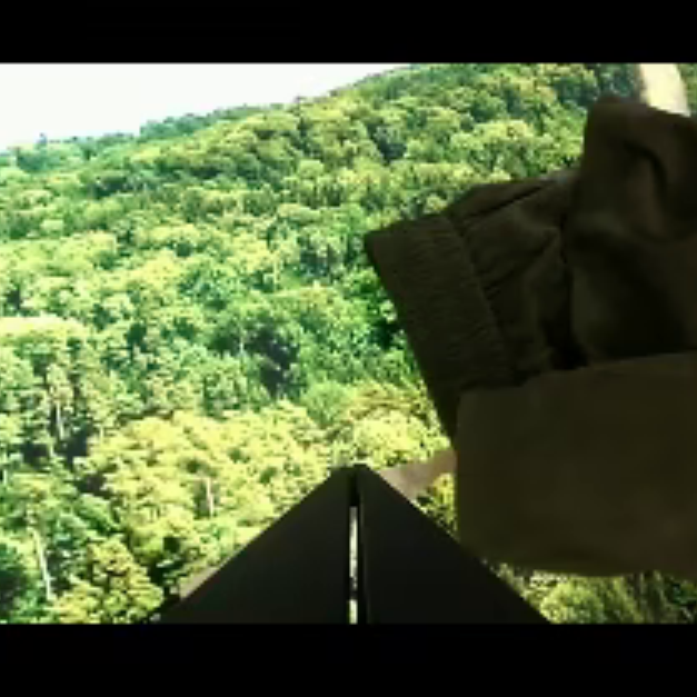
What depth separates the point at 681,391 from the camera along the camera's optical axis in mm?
379

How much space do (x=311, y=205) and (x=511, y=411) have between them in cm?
17.4

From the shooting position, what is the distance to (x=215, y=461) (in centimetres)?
41.6

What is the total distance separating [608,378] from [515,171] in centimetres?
18.2

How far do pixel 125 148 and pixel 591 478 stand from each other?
0.309 metres

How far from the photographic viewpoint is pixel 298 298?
1.507 ft

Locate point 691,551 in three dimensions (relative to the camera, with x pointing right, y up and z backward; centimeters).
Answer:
(15.6, -9.3, -36.7)

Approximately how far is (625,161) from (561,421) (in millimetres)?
188

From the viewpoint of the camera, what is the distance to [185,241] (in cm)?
44.9

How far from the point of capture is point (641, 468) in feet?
1.222

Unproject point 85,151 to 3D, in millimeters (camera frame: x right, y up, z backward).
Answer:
(-148, 111, -449)

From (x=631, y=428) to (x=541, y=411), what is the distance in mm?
42

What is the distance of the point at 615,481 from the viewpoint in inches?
14.71

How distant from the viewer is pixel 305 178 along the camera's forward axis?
482mm

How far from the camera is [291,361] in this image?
1.462 ft

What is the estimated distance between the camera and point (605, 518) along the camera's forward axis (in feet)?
1.222

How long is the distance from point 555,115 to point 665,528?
298 millimetres

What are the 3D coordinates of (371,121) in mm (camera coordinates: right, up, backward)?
(15, 143, -506)
